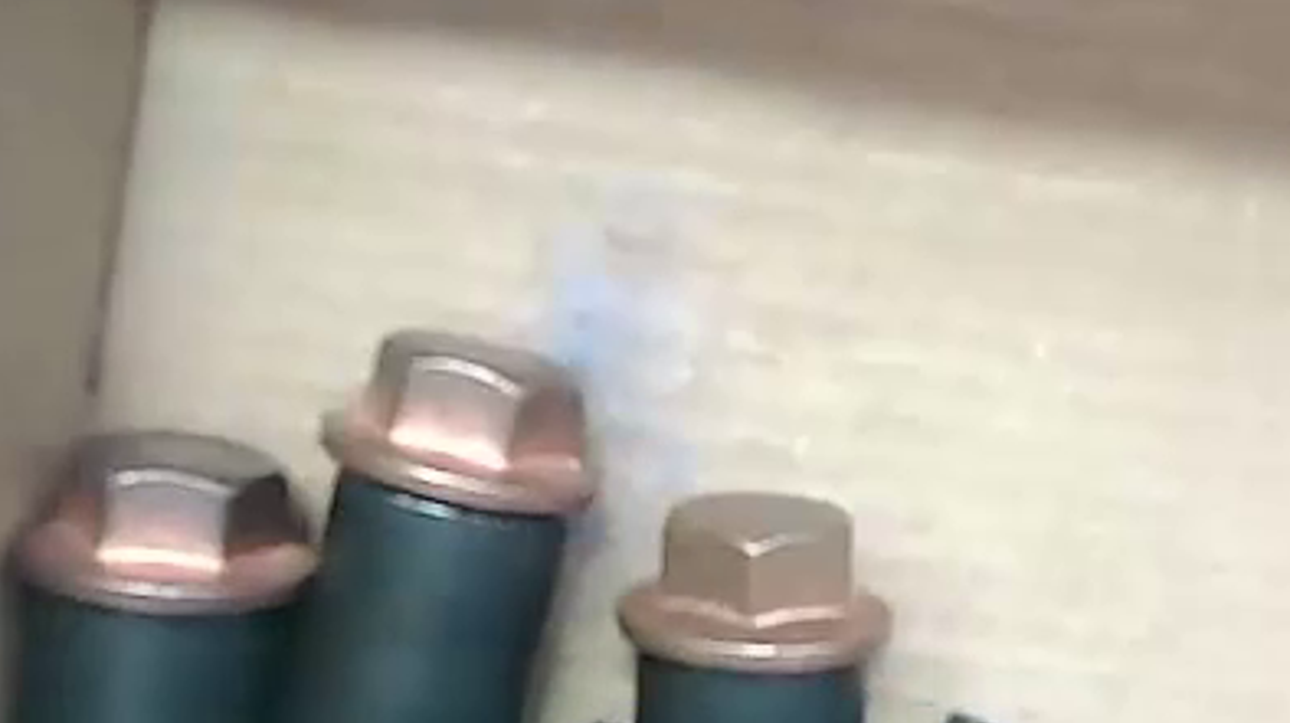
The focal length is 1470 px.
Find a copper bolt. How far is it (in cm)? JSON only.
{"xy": [476, 423], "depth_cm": 9.8}
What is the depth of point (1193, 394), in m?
0.118
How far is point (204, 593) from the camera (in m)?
0.100
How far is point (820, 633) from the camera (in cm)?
10.2
